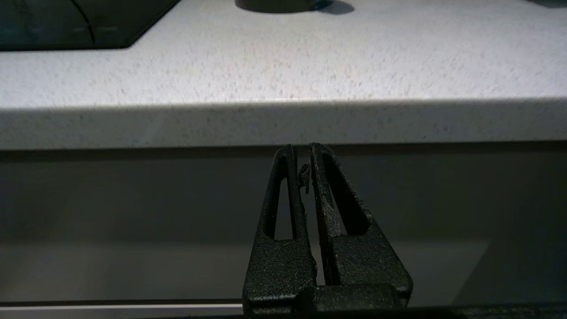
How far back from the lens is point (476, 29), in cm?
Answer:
I'd estimate 26.0 cm.
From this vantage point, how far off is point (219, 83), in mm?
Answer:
Estimated at 195 mm.
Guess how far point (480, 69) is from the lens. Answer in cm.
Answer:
The camera is 20.5 cm from point (480, 69).
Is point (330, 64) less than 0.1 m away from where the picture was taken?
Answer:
No
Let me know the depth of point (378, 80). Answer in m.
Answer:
Somewhere near 0.195 m.
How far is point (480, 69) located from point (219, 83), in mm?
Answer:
Around 187 mm, point to point.
